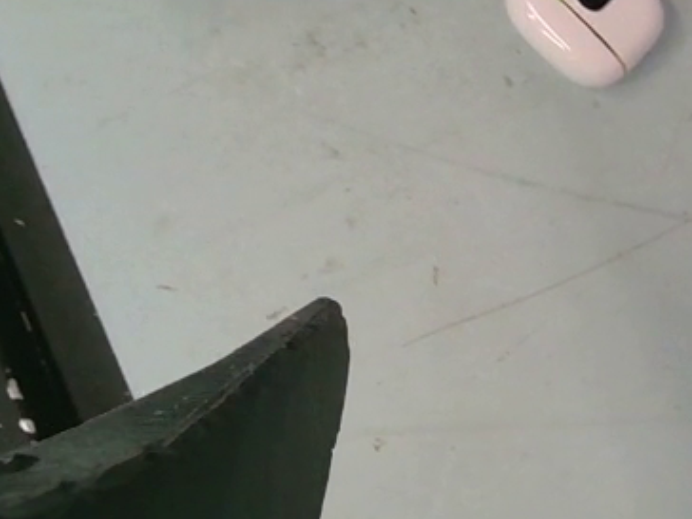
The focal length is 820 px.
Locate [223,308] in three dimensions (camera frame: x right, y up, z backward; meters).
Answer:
(-0.041, -0.017, -0.308)

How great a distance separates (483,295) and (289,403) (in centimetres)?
18.1

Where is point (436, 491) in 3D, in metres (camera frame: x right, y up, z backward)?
(0.033, -0.082, -0.295)

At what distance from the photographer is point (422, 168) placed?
298mm

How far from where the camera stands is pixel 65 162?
1.040 feet

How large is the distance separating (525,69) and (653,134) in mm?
53

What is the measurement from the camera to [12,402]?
31.5 centimetres

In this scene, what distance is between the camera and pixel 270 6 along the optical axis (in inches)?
12.09

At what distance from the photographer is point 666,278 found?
0.930 feet

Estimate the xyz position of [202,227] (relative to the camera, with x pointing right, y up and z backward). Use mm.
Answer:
(-49, 12, -310)

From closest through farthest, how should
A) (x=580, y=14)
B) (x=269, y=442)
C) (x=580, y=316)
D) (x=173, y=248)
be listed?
(x=269, y=442)
(x=580, y=14)
(x=580, y=316)
(x=173, y=248)

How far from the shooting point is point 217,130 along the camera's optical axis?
0.309 metres

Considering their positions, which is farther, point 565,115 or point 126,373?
point 126,373

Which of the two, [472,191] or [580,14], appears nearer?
[580,14]

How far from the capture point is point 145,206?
31.3cm

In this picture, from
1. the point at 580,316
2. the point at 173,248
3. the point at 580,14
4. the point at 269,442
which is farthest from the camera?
the point at 173,248

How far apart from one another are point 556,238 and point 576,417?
0.213 feet

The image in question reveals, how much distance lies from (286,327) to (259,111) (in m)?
0.187

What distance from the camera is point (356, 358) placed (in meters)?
0.300

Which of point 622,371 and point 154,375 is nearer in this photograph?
point 622,371

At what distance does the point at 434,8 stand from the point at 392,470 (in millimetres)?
168

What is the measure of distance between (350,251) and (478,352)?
0.191 ft

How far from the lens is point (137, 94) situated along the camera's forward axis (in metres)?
0.314
